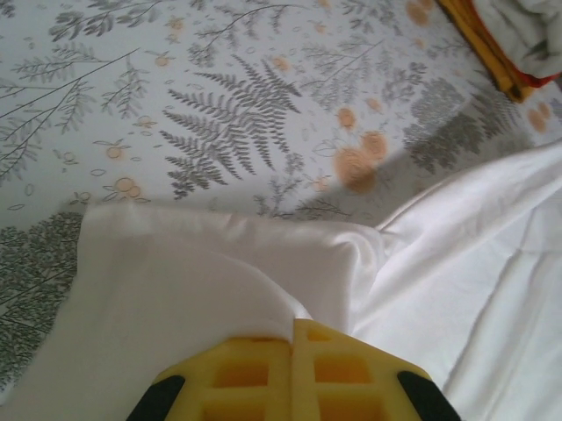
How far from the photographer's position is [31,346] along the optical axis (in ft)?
0.595

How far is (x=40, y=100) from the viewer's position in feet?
0.726

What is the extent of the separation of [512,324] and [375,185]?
200 mm

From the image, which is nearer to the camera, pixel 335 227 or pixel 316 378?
pixel 316 378

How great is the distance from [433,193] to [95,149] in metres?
0.258

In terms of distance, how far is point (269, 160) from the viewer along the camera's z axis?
0.281 metres

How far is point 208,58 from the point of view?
28.7 cm

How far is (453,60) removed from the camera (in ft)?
1.482

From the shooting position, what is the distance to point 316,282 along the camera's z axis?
0.752ft

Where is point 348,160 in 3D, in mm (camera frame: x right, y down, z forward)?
(59, -46, 317)

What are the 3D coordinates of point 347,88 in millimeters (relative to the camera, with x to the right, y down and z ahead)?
(64, -125, 347)

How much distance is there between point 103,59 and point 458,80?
41.3 cm

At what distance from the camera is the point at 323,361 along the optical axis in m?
0.072

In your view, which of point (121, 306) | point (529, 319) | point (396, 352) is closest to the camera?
point (121, 306)

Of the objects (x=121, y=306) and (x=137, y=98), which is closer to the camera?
(x=121, y=306)

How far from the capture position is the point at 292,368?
66mm

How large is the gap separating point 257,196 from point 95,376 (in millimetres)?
155

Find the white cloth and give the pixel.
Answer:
[211, 271]
